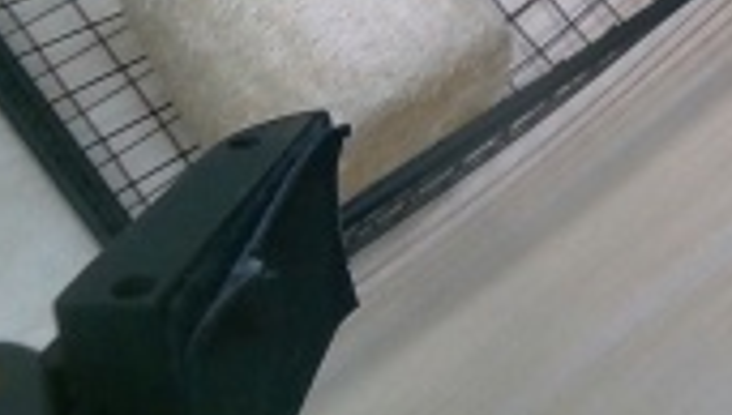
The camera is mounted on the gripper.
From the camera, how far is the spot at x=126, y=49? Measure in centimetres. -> 23.4
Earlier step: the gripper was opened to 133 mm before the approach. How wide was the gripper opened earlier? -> 133 mm
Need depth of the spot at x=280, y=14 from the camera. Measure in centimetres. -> 17.3
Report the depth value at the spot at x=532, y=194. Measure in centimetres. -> 23.9
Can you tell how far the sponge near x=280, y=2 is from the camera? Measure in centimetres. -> 17.4
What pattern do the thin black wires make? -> grid
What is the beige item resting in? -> a black wire mesh basket
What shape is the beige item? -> a block with rounded corners
